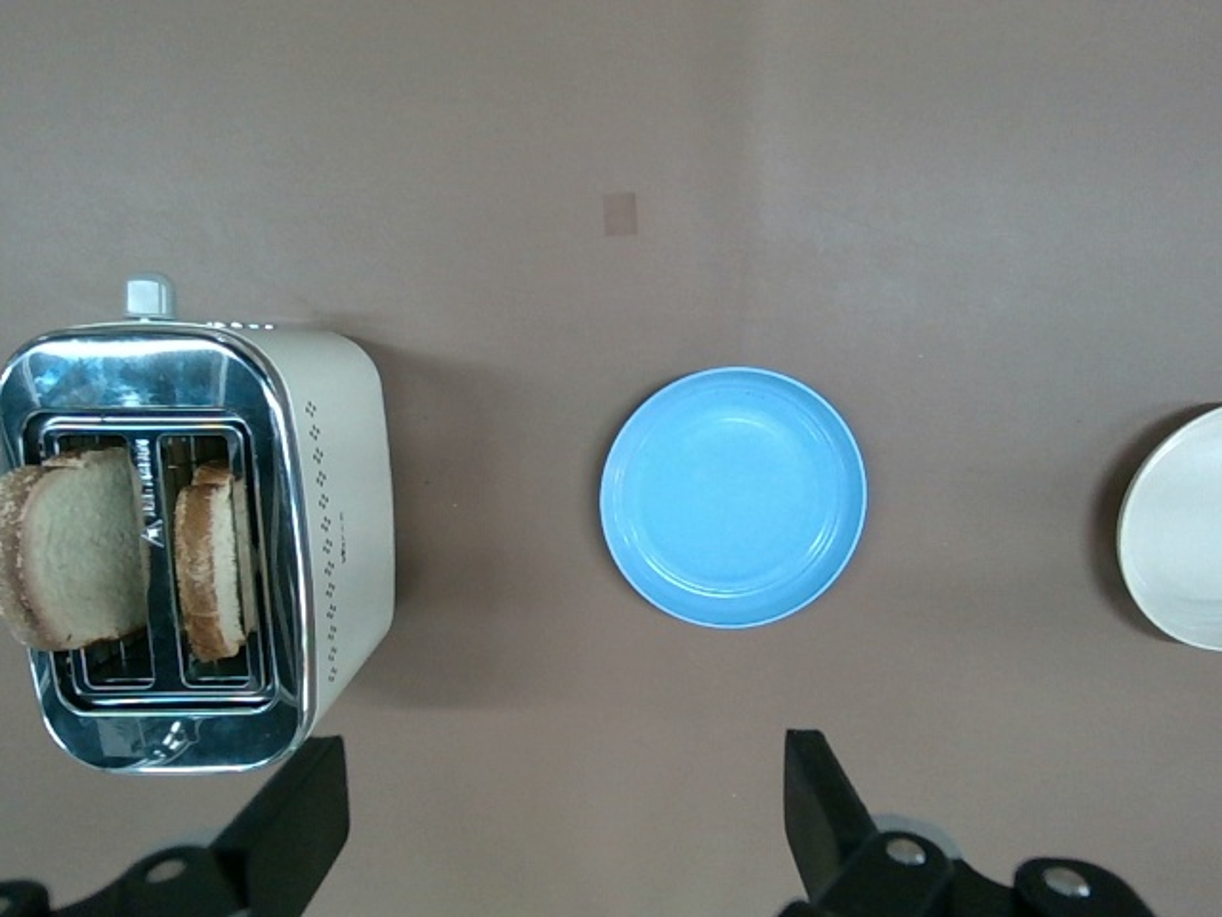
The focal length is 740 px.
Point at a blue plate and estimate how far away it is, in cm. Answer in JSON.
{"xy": [732, 505], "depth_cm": 56.5}
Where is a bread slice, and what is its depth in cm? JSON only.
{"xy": [73, 553], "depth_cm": 36.6}
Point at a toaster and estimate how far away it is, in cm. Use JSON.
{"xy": [273, 402], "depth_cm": 37.5}
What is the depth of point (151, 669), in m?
0.40
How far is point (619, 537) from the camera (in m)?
0.56
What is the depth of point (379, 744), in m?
0.60
